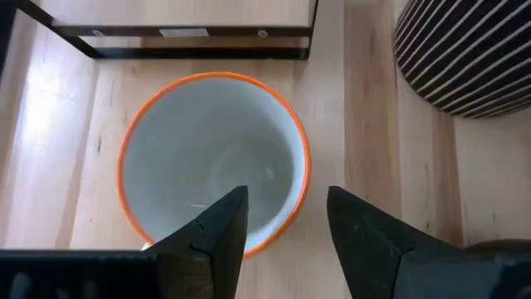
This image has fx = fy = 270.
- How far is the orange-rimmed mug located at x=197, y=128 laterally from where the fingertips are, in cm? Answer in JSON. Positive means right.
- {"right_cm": -4.8}
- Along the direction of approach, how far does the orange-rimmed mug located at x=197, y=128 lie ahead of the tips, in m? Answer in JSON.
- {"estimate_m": 0.046}
